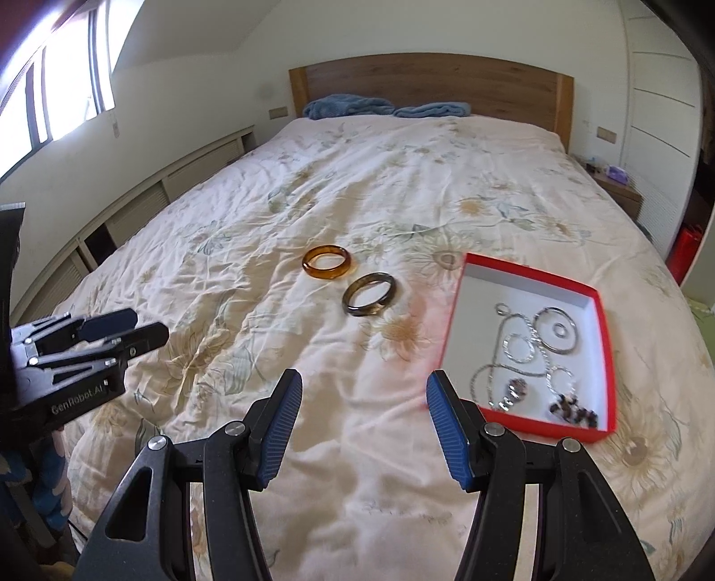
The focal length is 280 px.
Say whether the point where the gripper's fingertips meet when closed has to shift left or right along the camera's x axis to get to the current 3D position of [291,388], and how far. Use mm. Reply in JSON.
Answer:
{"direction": "left", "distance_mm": 31}

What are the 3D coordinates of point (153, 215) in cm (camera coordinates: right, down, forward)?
(-125.3, -52.8, 122.1)

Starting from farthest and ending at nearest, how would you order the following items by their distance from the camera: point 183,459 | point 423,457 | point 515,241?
point 515,241 > point 423,457 > point 183,459

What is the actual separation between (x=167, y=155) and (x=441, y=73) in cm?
171.8

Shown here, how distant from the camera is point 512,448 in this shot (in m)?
0.065

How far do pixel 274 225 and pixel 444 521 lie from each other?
0.558 m

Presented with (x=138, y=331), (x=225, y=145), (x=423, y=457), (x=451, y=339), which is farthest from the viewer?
(x=225, y=145)

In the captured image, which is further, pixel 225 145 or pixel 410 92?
pixel 225 145

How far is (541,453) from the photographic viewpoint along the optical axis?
0.212ft

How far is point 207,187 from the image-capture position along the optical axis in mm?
904

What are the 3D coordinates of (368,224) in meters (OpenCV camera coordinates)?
(0.008, -0.148, 0.493)

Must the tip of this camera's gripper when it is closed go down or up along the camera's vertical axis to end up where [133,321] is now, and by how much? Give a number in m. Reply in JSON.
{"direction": "up", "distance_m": 0.023}

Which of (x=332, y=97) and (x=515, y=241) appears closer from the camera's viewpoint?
(x=515, y=241)

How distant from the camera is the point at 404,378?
0.912 ft

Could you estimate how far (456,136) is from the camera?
96.7 cm

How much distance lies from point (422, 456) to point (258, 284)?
1.076ft

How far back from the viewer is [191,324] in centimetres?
33.7

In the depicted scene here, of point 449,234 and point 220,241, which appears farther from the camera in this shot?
point 220,241

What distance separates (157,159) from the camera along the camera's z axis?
1.103m

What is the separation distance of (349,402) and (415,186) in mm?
524

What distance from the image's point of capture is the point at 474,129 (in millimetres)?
1016

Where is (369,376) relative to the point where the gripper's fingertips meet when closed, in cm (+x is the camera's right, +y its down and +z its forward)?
(0.5, 3.9, 15.5)

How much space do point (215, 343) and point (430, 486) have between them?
1.015 feet

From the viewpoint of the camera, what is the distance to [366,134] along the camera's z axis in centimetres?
104.7

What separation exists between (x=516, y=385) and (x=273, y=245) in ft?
1.346

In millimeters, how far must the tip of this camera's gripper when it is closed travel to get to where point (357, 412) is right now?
147

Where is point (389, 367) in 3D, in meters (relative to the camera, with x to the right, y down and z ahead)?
(0.026, 0.067, 0.288)
